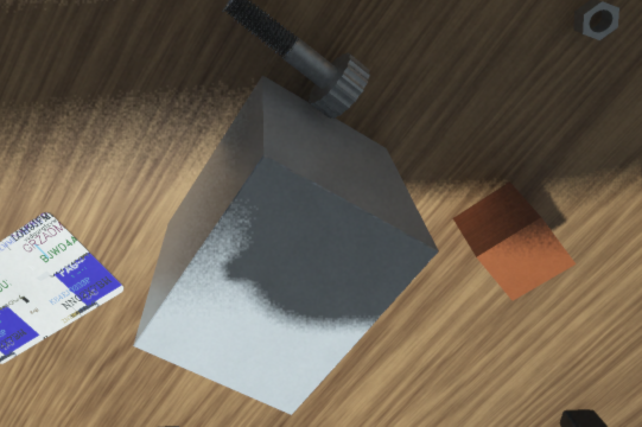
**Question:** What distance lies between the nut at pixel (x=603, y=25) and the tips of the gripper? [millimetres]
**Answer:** 173 mm from the fingertips.

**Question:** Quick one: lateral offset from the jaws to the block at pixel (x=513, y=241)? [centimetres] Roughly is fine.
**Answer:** Should be 8 cm to the right.

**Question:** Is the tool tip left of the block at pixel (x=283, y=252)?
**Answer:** No

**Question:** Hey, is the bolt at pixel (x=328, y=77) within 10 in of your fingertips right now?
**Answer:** Yes

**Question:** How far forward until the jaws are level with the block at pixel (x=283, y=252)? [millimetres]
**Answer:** Roughly 50 mm.

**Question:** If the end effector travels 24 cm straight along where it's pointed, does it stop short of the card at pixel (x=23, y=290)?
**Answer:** No

